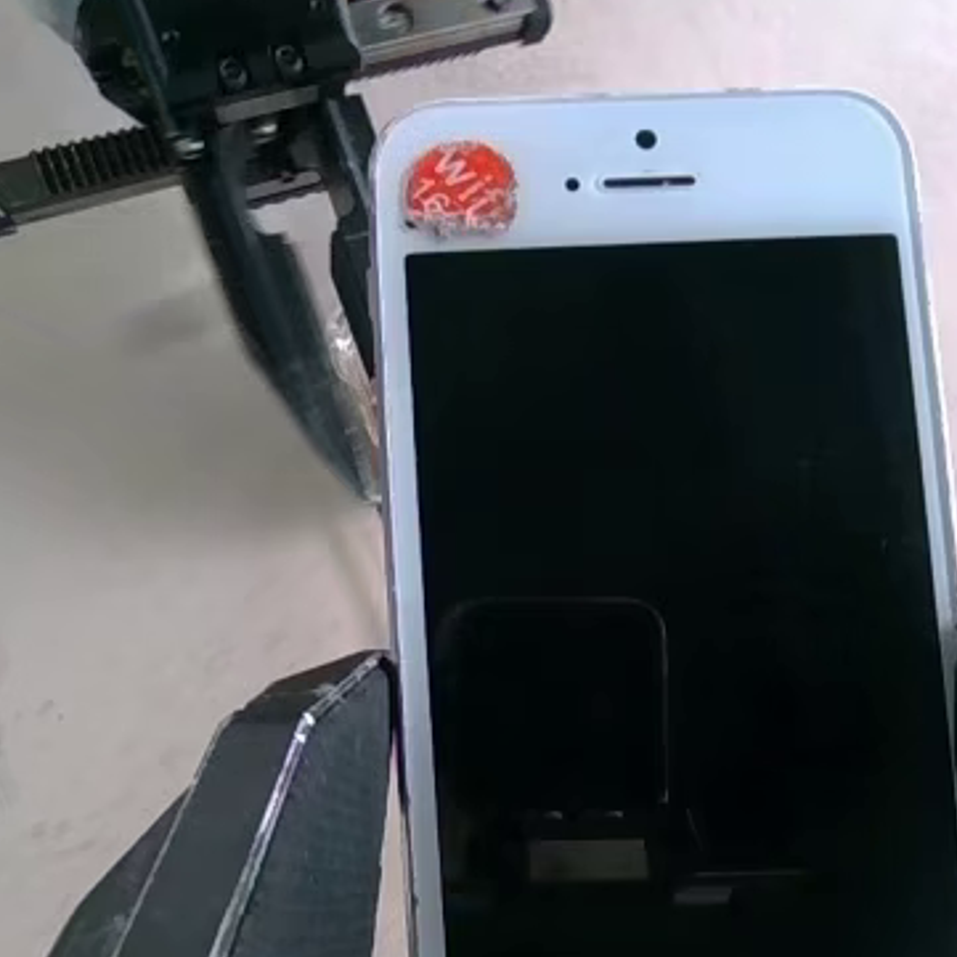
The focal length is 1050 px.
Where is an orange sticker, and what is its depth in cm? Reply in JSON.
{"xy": [454, 186], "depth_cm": 11.0}
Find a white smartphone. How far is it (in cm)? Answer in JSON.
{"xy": [679, 679], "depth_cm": 9.9}
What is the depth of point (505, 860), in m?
0.10
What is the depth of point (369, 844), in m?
0.09
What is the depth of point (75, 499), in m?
0.22
